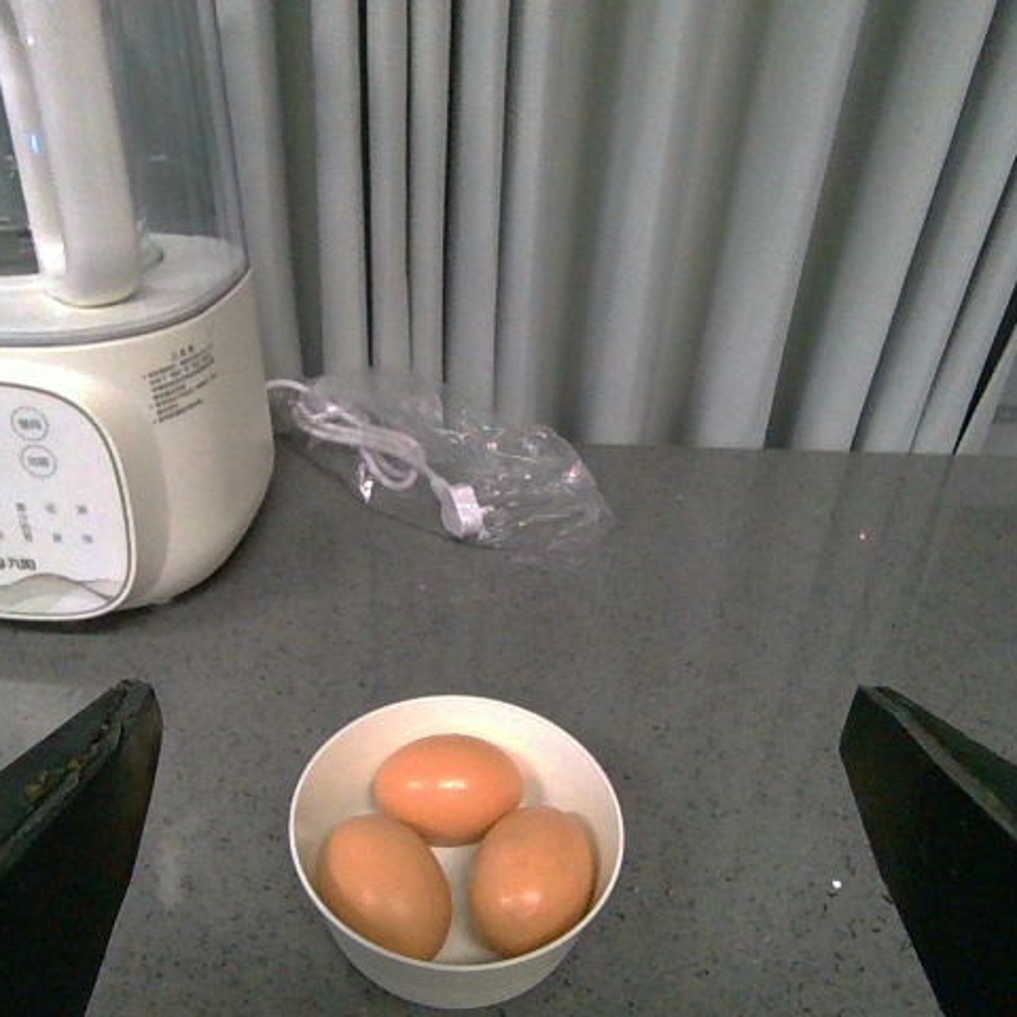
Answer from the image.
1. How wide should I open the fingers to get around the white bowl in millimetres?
117
